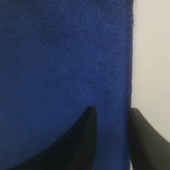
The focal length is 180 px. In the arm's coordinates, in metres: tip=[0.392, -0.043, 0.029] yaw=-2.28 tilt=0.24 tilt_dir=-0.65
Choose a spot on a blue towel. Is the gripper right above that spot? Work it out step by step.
Blue towel: at (60, 47)
Going straight down, the gripper lands at: (111, 113)
Gap right in the image ~ -0.037 m
Gap up in the image ~ 0.048 m
Image right, in the arm's axes = (cos(yaw), sin(yaw)) = (cos(-2.28), sin(-2.28)) = (-0.651, -0.759)
Image up, in the arm's axes = (-sin(yaw), cos(yaw)) = (0.759, -0.651)
Move = gap right * image right + gap up * image up = -0.037 * (-0.651, -0.759) + 0.048 * (0.759, -0.651) = (0.061, -0.003) m
Goal = tip + move = (0.392, -0.043) + (0.061, -0.003) = (0.453, -0.046) m
Length of the move = sqrt(0.061**2 + (-0.003)**2) = 0.061 m
Lined up (within 0.02 m)? 0.061 >= 0.02, so no
